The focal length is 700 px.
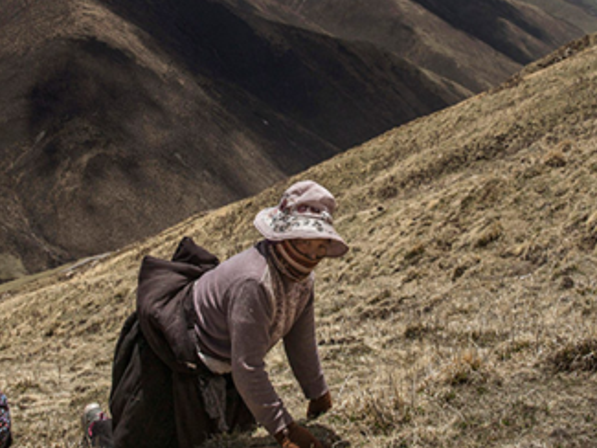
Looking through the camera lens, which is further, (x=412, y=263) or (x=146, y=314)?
(x=412, y=263)

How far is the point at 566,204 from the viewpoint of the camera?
979 centimetres

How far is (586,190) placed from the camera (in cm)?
984

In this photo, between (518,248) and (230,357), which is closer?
(230,357)

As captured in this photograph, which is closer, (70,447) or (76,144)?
(70,447)

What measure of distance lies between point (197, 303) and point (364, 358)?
2.45 m

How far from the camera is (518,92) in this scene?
20.5 metres

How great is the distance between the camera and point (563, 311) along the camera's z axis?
19.4 feet

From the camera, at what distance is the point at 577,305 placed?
6011mm

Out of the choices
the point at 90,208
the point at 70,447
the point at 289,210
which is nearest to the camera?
the point at 289,210

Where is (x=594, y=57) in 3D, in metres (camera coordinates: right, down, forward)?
(8.81, -4.94, 20.65)

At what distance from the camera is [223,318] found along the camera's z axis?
3.73 meters

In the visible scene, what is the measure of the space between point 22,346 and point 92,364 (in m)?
5.09

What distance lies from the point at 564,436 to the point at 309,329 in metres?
1.46

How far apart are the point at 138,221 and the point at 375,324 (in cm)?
6631

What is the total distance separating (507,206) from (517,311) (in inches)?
180

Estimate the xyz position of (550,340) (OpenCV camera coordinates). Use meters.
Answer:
(1.62, 0.75, 4.46)

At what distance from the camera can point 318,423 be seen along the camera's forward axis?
4087 millimetres

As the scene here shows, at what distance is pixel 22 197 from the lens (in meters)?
72.5

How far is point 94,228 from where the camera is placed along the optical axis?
229 ft

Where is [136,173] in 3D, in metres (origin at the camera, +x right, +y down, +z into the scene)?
(-17.47, -5.47, 76.05)

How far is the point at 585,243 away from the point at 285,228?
5.96 meters

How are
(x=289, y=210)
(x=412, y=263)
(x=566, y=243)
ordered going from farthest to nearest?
(x=412, y=263) → (x=566, y=243) → (x=289, y=210)
